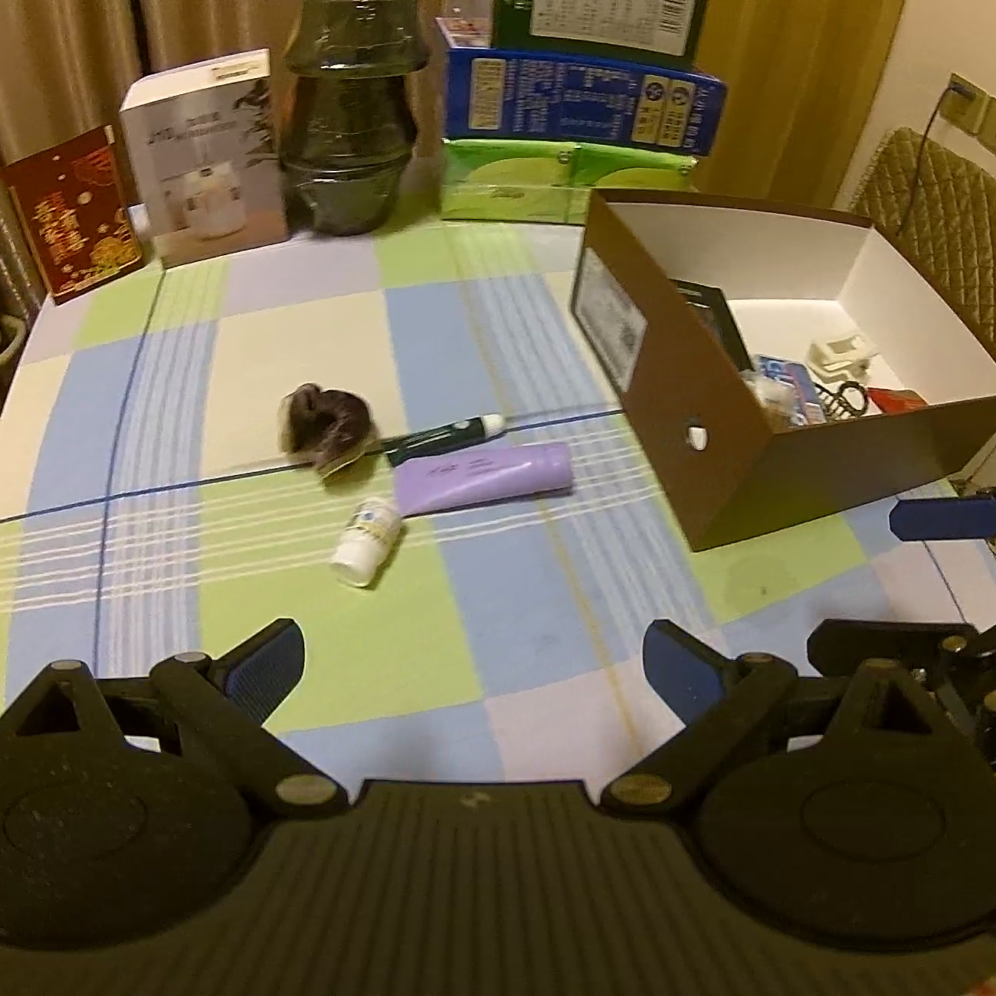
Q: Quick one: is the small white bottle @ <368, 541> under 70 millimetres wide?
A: Yes
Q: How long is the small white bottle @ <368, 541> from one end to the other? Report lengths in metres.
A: 0.052 metres
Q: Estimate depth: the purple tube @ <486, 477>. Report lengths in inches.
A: 13.7 inches
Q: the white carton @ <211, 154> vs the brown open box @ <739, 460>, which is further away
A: The white carton
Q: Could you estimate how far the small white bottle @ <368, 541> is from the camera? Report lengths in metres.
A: 0.309 metres
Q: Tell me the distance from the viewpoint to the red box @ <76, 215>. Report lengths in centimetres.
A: 38.7 centimetres
